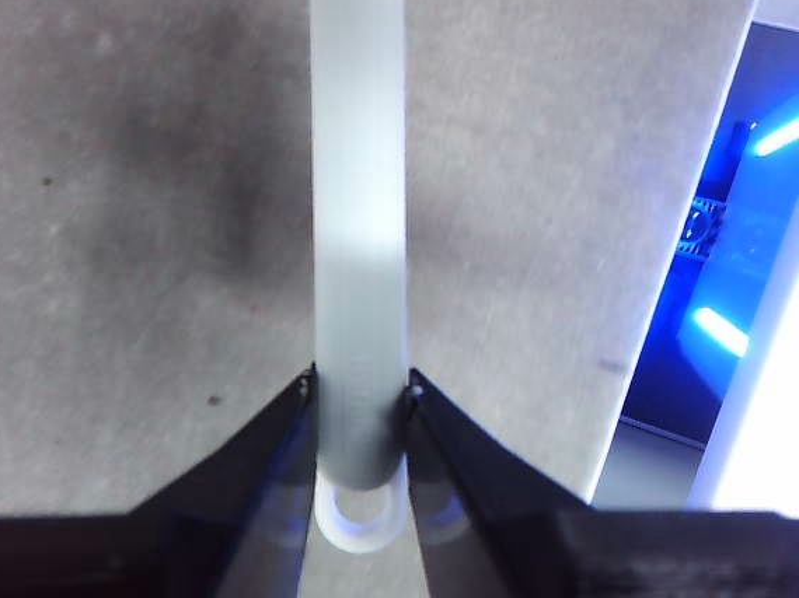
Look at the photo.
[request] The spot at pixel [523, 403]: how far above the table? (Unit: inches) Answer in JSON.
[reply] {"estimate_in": 0.0}
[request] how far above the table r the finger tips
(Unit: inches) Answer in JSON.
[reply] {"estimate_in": 4.8}
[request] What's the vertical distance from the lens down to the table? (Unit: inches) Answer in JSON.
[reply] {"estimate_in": 9.8}
